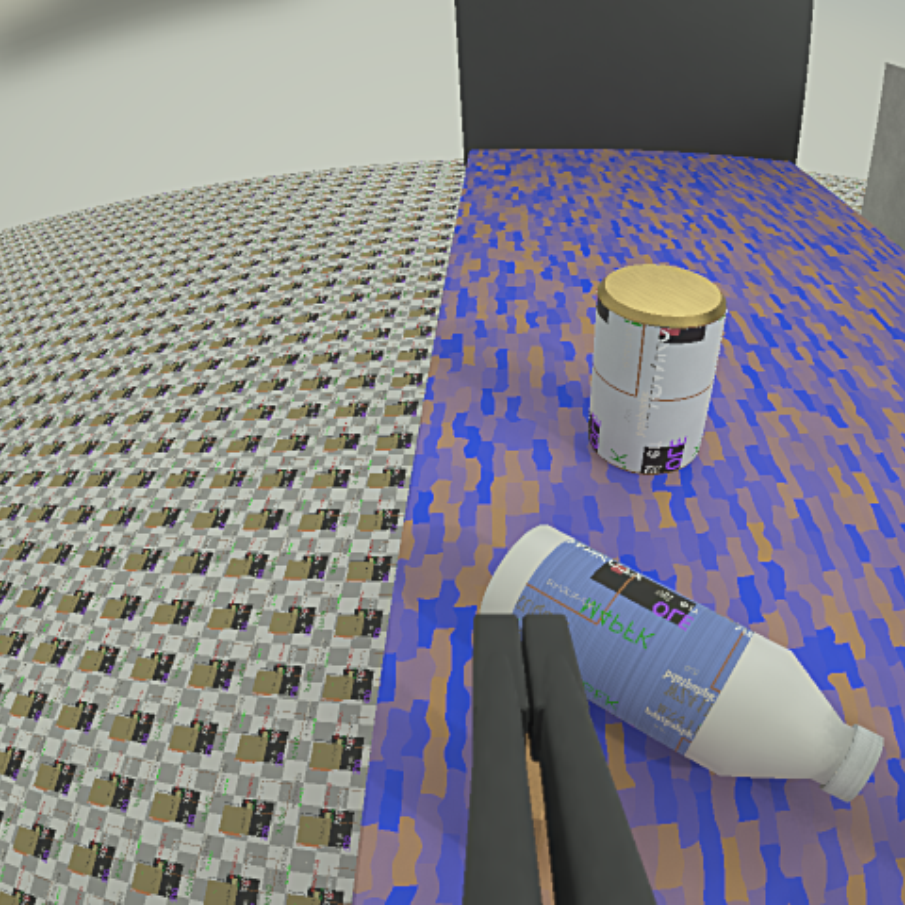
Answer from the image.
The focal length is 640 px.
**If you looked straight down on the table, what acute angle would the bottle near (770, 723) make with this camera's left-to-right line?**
41 deg

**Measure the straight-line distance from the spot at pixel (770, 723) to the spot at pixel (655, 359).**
19 centimetres

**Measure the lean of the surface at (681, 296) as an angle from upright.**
90 deg

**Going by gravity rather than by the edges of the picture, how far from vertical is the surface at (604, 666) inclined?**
33 deg

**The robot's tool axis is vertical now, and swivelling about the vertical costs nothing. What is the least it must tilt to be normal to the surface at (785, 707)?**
29 deg

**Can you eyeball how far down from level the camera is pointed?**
40 deg

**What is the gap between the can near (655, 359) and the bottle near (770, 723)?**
9 centimetres

